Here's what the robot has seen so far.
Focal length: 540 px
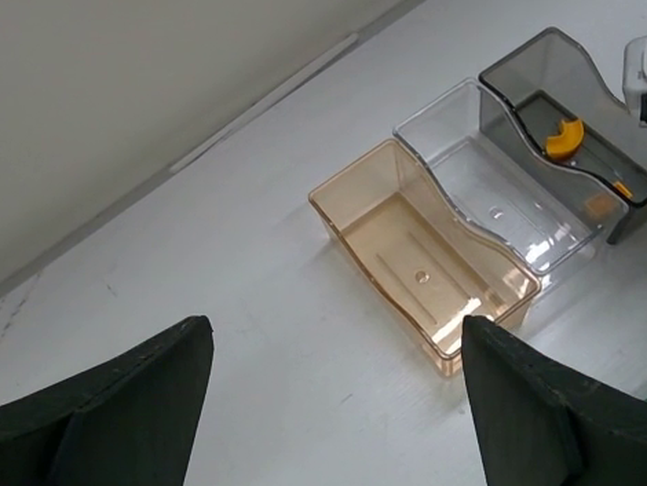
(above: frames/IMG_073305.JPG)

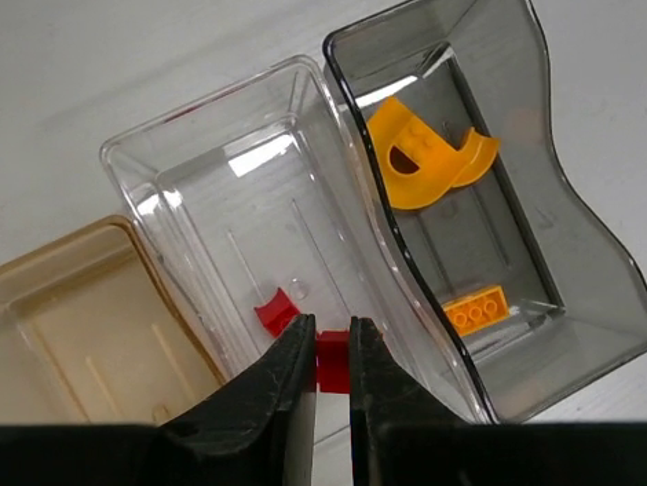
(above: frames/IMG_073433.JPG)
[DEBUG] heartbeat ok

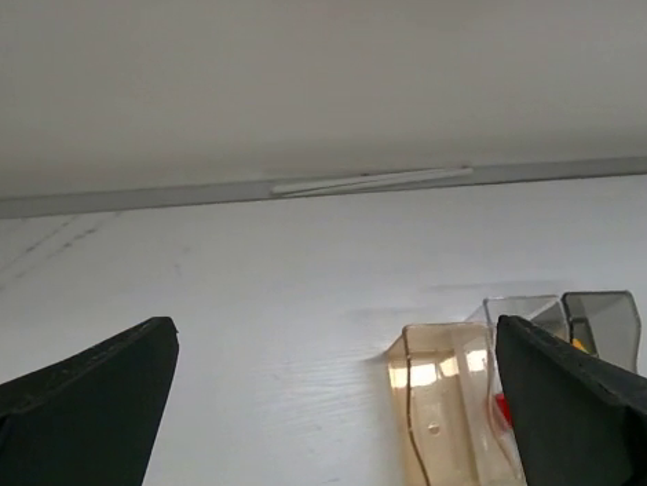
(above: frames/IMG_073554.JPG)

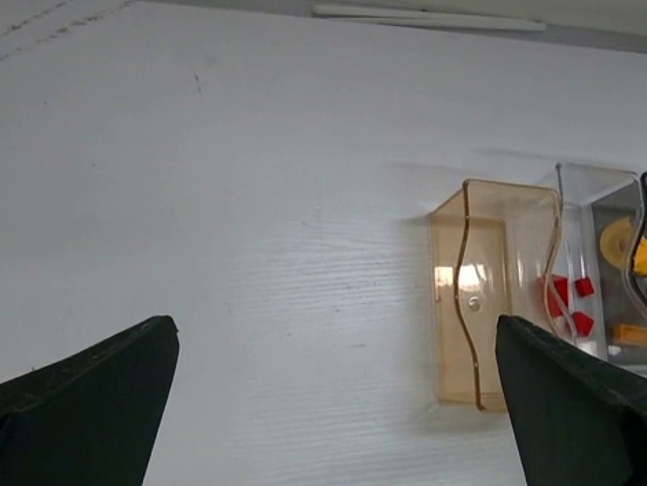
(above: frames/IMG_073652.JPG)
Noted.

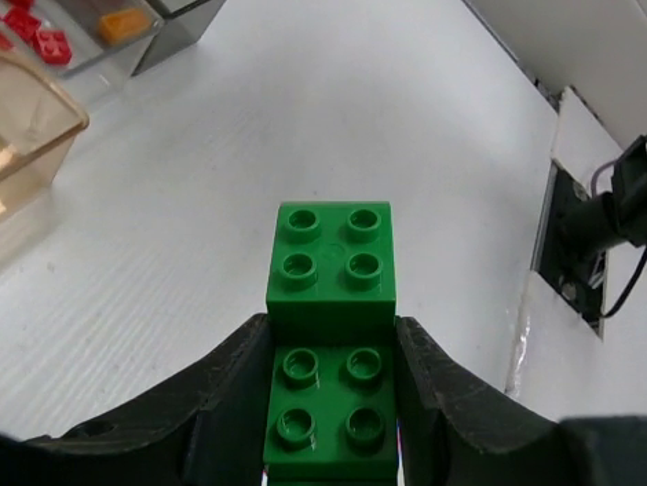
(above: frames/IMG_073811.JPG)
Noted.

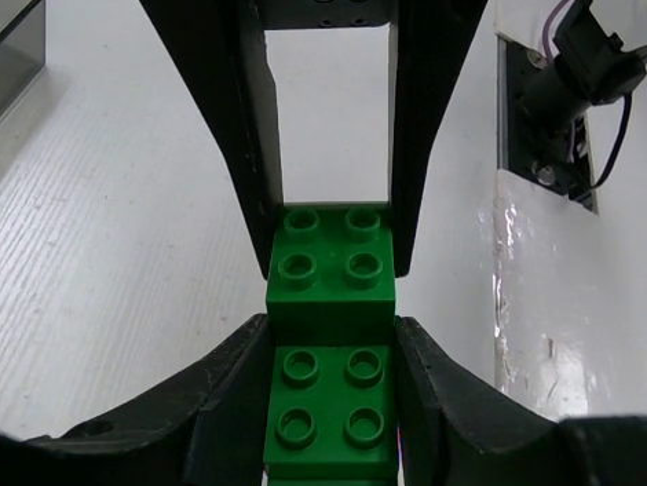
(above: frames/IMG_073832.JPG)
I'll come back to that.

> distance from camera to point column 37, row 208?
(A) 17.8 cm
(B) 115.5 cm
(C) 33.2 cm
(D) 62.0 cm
C
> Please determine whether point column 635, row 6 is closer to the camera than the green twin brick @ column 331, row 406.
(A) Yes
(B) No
B
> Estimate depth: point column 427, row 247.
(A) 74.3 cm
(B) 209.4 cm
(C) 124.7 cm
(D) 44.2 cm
D
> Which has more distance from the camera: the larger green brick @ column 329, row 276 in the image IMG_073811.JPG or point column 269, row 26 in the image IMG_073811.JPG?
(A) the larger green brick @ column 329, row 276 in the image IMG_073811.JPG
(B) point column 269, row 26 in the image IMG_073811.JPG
B
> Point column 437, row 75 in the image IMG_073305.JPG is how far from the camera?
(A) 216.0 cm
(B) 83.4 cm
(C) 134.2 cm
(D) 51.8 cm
D
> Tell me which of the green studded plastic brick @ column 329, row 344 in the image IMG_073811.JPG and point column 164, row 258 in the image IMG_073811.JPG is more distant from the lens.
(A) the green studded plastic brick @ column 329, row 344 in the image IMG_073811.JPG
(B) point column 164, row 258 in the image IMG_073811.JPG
B
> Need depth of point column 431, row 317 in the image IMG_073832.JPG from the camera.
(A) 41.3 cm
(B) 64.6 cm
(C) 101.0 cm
A
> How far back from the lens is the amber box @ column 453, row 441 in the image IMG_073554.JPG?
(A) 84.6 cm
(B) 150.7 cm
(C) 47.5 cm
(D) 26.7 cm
C
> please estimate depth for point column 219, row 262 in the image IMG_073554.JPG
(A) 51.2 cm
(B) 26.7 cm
A
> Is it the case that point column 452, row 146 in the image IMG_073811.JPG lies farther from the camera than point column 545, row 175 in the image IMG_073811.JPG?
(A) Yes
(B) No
B
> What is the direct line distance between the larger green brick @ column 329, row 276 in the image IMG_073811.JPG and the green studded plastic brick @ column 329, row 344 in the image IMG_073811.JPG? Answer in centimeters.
1.8 cm
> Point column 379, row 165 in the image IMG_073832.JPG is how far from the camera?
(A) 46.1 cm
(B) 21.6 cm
A
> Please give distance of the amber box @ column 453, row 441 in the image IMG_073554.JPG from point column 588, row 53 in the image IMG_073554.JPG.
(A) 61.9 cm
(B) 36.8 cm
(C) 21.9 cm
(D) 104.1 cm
B
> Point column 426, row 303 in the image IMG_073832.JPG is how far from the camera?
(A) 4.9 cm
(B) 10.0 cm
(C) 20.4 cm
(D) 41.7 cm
D
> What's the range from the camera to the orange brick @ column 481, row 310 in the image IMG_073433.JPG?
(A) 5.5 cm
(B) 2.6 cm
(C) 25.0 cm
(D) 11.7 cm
C
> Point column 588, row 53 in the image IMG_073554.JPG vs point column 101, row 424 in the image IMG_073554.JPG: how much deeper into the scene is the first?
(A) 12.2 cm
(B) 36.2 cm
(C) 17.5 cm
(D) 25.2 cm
B
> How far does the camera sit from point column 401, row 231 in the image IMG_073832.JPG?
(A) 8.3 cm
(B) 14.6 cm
B
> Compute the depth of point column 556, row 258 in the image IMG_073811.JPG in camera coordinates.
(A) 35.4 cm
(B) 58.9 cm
B
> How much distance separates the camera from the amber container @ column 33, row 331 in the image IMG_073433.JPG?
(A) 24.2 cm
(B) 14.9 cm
A
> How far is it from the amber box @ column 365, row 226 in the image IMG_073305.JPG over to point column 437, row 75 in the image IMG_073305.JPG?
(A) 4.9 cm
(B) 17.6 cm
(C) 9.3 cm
B
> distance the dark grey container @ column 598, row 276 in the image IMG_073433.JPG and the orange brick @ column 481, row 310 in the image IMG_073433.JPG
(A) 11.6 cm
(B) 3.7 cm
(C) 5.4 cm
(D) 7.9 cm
C
